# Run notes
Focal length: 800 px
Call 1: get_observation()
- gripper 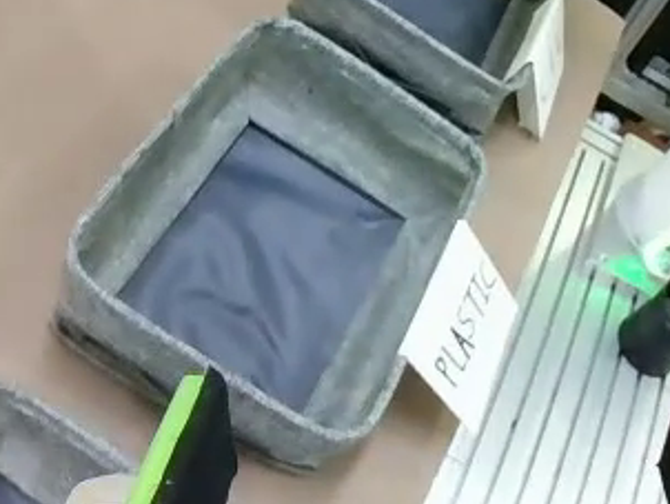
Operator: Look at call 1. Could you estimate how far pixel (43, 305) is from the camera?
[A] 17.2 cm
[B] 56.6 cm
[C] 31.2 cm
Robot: B
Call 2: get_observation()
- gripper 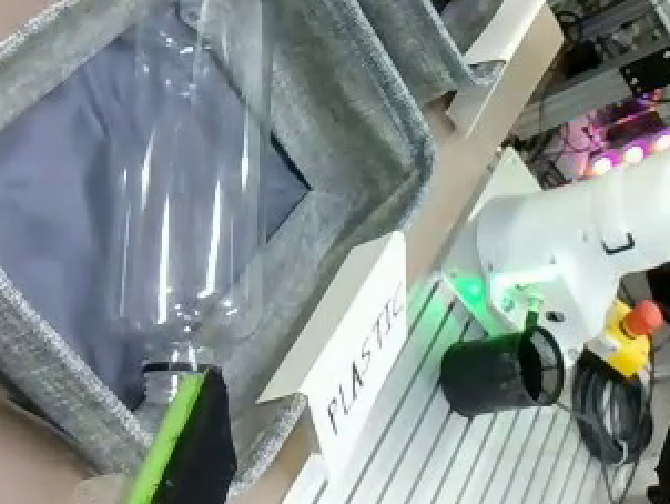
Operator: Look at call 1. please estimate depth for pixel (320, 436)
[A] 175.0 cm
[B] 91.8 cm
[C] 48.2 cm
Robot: C
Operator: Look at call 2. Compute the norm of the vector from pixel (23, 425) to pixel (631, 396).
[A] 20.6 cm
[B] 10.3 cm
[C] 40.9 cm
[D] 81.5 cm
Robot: D
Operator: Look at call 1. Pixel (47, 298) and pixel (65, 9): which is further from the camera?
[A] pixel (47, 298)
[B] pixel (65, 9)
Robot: B
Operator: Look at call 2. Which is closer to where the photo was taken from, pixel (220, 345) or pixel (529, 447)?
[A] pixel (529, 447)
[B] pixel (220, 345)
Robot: B
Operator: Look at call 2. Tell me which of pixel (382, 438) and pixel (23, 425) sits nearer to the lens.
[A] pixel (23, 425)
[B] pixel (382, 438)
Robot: A
